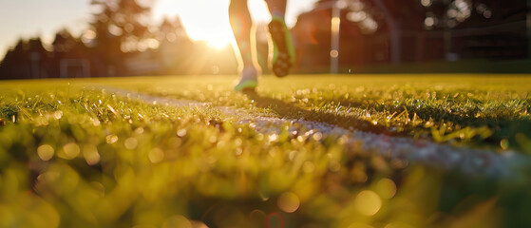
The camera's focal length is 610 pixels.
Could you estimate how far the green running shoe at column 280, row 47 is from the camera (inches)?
108 in
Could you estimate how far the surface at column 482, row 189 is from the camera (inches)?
46 in
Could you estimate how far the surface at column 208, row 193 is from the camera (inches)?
46 in
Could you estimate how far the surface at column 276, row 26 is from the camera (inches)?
107 in
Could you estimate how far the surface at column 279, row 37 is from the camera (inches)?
107 in
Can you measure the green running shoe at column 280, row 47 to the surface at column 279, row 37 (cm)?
5 cm
